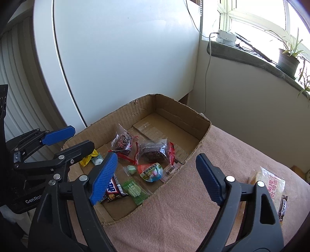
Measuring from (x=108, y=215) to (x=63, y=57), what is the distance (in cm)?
28.5

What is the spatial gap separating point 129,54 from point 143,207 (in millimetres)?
335

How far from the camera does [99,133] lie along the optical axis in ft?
0.767

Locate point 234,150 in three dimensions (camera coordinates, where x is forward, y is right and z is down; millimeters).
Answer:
(232, 186, 67)

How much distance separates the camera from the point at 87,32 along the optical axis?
152 mm

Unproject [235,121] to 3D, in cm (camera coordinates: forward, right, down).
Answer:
(57.1, 46.0, -0.7)

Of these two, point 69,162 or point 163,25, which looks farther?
point 163,25

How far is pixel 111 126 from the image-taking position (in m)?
0.251

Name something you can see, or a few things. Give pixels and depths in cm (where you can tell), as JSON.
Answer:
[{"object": "dark wrapped bar", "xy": [283, 209]}, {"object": "open cardboard box", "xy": [201, 135]}, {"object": "yellow candy", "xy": [88, 159]}, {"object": "chocolate bar", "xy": [112, 190], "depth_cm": 15.6}, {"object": "bread packet", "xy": [271, 184]}, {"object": "white cabinet", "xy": [116, 58], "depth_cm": 23.9}]

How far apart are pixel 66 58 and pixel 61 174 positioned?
0.199 meters

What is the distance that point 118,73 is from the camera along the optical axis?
266mm

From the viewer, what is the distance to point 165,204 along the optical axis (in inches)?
6.48

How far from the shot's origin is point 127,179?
0.194m

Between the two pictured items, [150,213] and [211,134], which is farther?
[211,134]

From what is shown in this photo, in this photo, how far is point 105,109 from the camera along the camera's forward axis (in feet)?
0.939

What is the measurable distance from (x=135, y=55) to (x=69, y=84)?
0.591 feet

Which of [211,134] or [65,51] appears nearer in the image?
[65,51]

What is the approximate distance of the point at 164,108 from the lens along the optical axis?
0.994 feet
